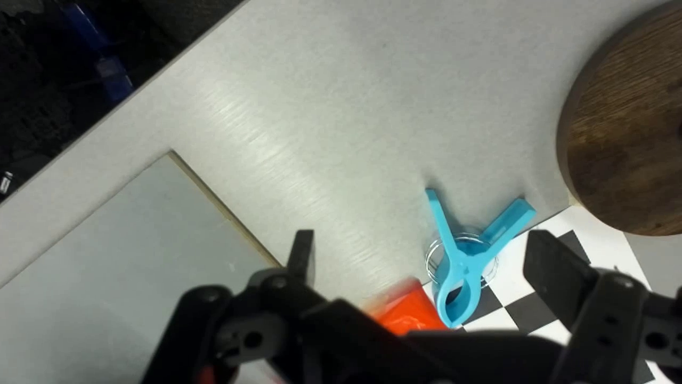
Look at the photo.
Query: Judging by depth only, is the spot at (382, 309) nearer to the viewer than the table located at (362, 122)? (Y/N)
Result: N.
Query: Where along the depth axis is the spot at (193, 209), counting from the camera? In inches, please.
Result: 12.0 in.
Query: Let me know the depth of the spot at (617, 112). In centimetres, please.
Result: 26.0 cm.
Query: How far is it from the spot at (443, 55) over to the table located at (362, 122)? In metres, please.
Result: 0.070 m.
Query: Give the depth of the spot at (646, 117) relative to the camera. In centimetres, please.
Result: 26.1 cm.
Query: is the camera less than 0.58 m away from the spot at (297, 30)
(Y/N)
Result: Y.
